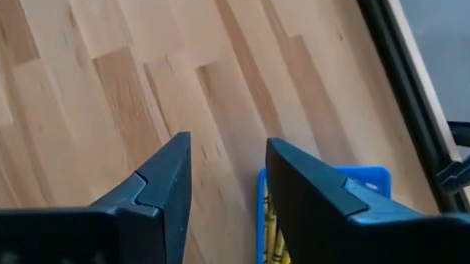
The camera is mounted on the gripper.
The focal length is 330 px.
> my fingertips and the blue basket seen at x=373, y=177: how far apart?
Roughly 22.2 cm.
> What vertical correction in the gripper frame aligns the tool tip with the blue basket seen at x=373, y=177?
Down 11.1 cm.
